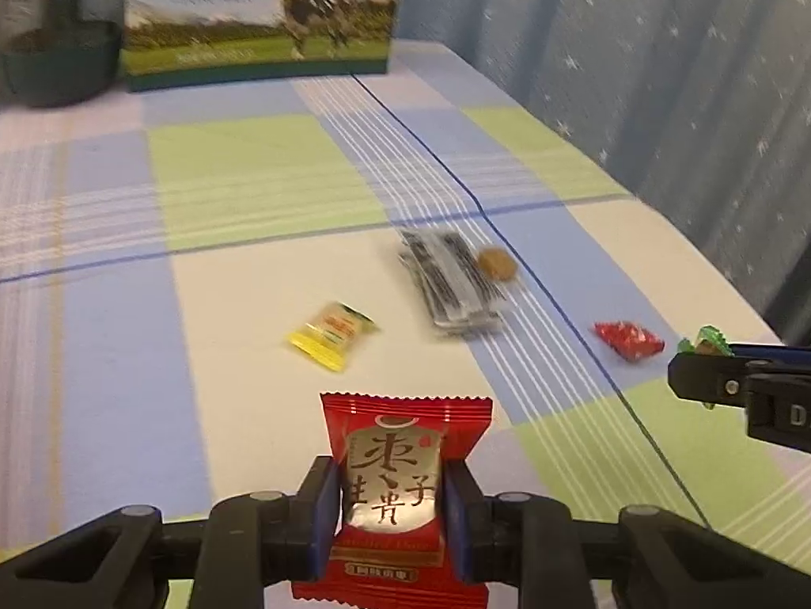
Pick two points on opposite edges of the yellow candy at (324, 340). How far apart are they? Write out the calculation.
Real size ~ 3.6 cm
Endpoints: (310, 359), (350, 307)
Apparent size = sqrt((350 - 310)**2 + (359 - 307)**2) = 66 px
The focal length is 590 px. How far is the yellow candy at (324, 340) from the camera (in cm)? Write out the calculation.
Depth = focal length * real size / apparent size = 590 * 3.6 / 66 = 32.2 cm
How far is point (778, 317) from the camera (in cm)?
116.3
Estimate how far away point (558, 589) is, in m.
0.071
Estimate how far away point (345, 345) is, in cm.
30.4
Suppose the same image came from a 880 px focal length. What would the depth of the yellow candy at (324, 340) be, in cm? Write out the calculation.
Depth = focal length * real size / apparent size = 880 * 3.6 / 66 = 48.0 cm
